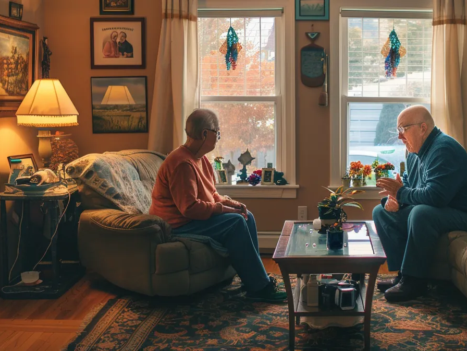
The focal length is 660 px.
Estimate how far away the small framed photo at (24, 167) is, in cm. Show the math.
Endpoints: (9, 168), (38, 168)
True size ≈ 19.2 cm
Size in the image = 38 - 9 = 29 px
Distance from the camera = focal length * true size / size in the image = 660 * 19.2 / 29 = 437.0 cm
